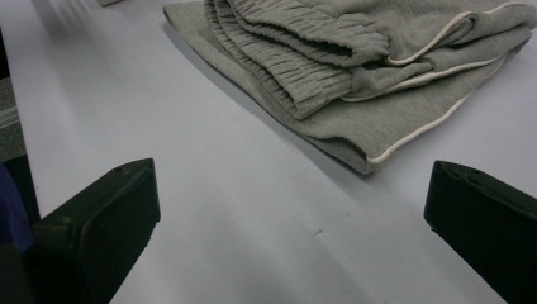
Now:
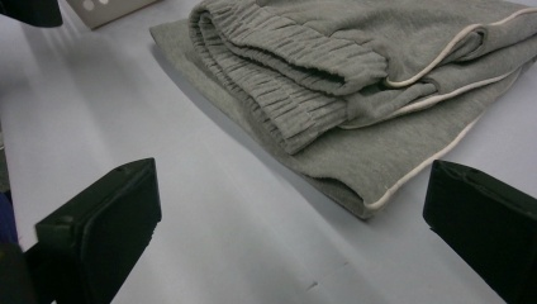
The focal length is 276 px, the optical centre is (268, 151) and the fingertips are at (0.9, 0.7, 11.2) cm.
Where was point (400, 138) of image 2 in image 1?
[399, 109]
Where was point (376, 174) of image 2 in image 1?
[378, 133]
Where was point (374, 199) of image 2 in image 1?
[376, 154]
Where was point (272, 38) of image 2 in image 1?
[285, 16]
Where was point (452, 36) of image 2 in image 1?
[448, 21]
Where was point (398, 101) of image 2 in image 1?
[398, 76]
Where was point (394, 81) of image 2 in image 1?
[395, 60]
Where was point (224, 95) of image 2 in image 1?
[237, 68]
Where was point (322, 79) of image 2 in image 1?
[330, 53]
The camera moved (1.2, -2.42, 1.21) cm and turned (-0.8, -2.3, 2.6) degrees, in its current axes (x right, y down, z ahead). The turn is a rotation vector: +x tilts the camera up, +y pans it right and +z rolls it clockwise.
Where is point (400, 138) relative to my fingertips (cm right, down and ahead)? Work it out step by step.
Same point in image 1: (399, 109)
Lens distortion: small
With the camera's turn undone = (399, 109) rotated by (0.8, 2.3, -2.6) degrees = (411, 98)
Parallax in y = 98 − 138 = -40 px
Pixels from centre = 98 − 151 = -53 px
Depth = (focal length × move down − pixels from centre × move ahead) ÷ parallax = (276 × (-2.42) − (-53) × 1.21) ÷ (-40) = (-667.92 − (-64.13)) ÷ (-40) = -603.79 ÷ (-40) = 15.1 cm
Right of the camera = (x − centre x) × depth ÷ focal length = (400 − 268) × 15.1 ÷ 276 = 7.2 cm
Down from the camera = (y − centre y) × depth ÷ focal length = (138 − 151) × 15.1 ÷ 276 = -0.7 cm
Offset = (right, down, depth) − fingertips = (7.2, -0.7, 15.1) − (0.9, 0.7, 11.2) = (6.3, -1.4, 3.9) cm
If I closed now, would that point be between the fingertips? no
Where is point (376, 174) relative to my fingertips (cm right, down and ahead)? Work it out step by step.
Same point in image 1: (378, 133)
Lens distortion: small
With the camera's turn undone = (378, 133) rotated by (0.8, 2.3, -2.6) degrees = (390, 123)
Parallax in y = 123 − 174 = -51 px
Pixels from centre = 123 − 151 = -28 px
Depth = (focal length × move down − pixels from centre × move ahead) ÷ parallax = (276 × (-2.42) − (-28) × 1.21) ÷ (-51) = (-667.92 − (-33.88)) ÷ (-51) = -634.04 ÷ (-51) = 12.4 cm
Right of the camera = (x − centre x) × depth ÷ focal length = (376 − 268) × 12.4 ÷ 276 = 4.9 cm
Down from the camera = (y − centre y) × depth ÷ focal length = (174 − 151) × 12.4 ÷ 276 = 1.0 cm
Offset = (right, down, depth) − fingertips = (4.9, 1.0, 12.4) − (0.9, 0.7, 11.2) = (4.0, 0.3, 1.2) cm
If I closed now, would that point be between the fingertips? maybe
